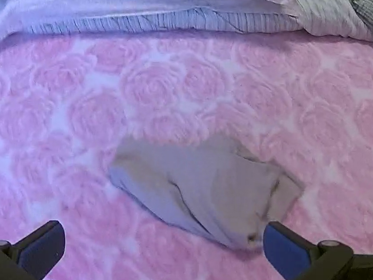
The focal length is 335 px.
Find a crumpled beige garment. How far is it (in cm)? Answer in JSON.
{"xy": [205, 191], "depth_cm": 52.1}
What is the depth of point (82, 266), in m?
0.459
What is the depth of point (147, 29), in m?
0.780
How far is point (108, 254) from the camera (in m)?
0.475
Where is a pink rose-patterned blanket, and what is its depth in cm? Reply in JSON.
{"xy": [4, 138], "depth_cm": 60.3}
